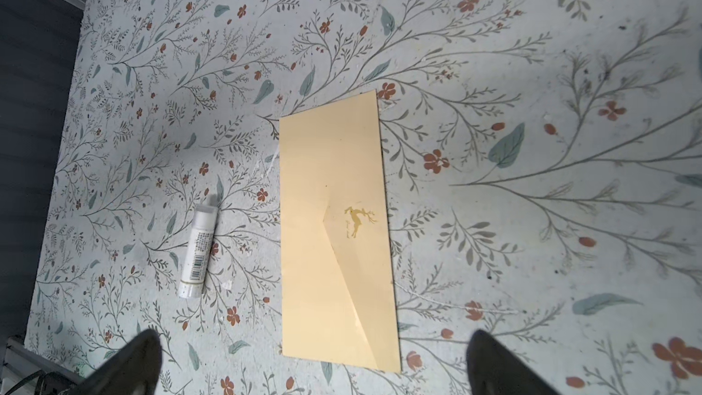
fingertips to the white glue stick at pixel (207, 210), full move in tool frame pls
Left by 12.1 cm, down by 11.2 cm, forward by 23.9 cm.
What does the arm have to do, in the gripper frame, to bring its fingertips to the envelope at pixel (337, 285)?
Right by 2.2 cm, down by 11.3 cm, forward by 13.2 cm.
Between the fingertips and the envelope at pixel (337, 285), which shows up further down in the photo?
The fingertips.
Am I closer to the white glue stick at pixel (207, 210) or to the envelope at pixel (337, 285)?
The envelope.
